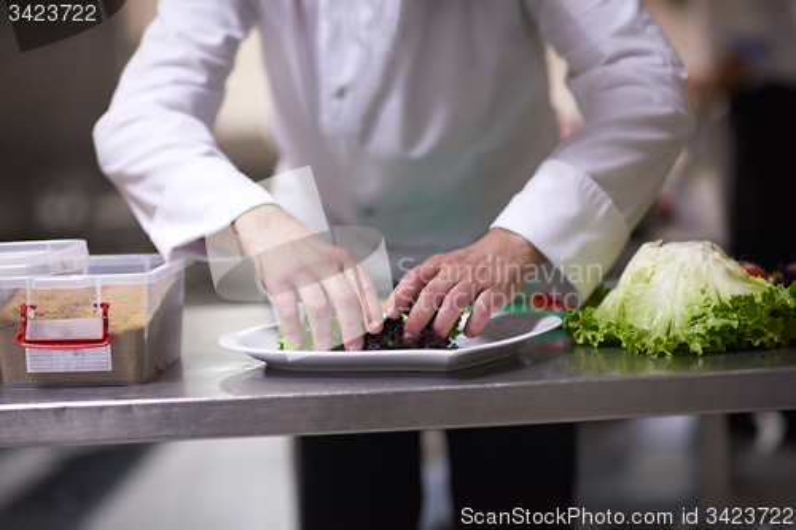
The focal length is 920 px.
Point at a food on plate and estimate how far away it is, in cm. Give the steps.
Pixel: (381, 338)
Opposite edges: (279, 338), (460, 331)
Size in pixels = √((460 − 279)² + (338 − 331)²) = 181 px
Actual size ≈ 15.7 cm
Depth = focal length × actual size / size in pixels = 920 × 15.7 / 181 = 79.8 cm
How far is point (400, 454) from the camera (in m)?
1.099
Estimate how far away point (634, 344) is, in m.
0.835
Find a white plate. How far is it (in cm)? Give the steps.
Pixel: (400, 360)
Opposite edges: (225, 347), (559, 325)
Size in pixels = √((559 − 225)² + (347 − 325)²) = 335 px
Actual size ≈ 28.8 cm
Depth = focal length × actual size / size in pixels = 920 × 28.8 / 335 = 79.1 cm
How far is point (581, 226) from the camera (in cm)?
92.5
